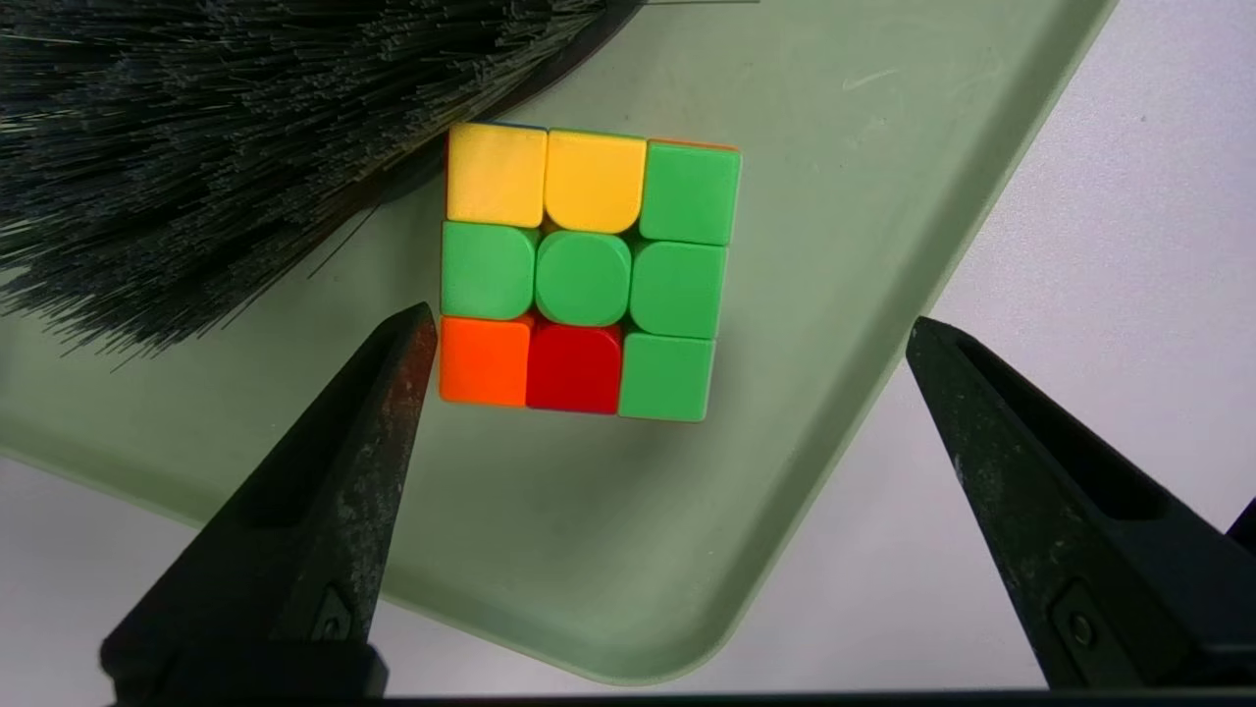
Before I do anything, I need to know how wide the puzzle cube is.
5.4 cm
